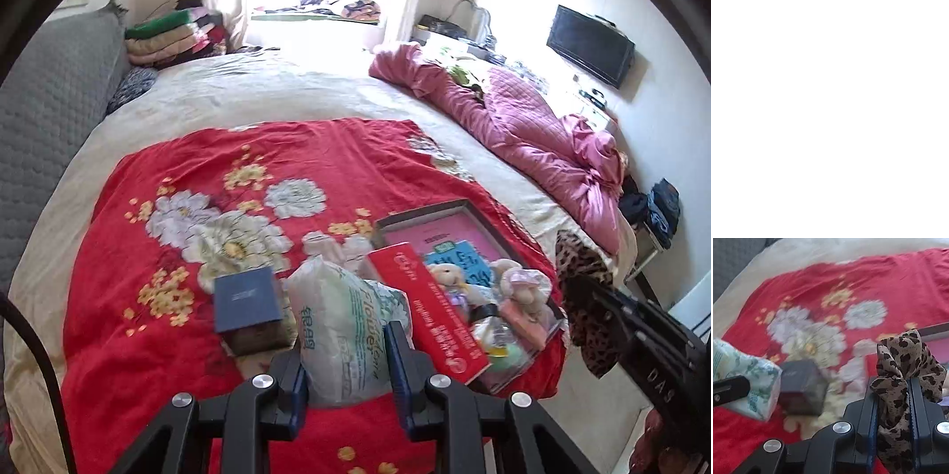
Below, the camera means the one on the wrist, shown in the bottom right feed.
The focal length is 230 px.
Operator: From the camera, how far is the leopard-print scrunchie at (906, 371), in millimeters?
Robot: Maybe 123 millimeters.
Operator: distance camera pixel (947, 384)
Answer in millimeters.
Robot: That's 301 millimeters.
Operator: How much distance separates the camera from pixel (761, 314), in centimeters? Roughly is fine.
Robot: About 68 centimeters.
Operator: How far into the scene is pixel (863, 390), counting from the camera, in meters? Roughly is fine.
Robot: I'd say 0.39 meters.
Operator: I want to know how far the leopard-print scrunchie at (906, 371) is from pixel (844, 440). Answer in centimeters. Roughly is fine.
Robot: I get 6 centimeters.
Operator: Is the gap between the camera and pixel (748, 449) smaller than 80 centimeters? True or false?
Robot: True.
